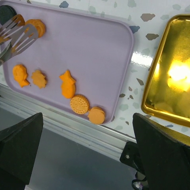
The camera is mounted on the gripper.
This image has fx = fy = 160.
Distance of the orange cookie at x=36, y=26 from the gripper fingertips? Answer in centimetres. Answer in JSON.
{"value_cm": 24}

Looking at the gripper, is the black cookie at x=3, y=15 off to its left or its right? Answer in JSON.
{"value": "left"}

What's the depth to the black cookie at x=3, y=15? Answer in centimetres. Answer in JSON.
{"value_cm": 33}

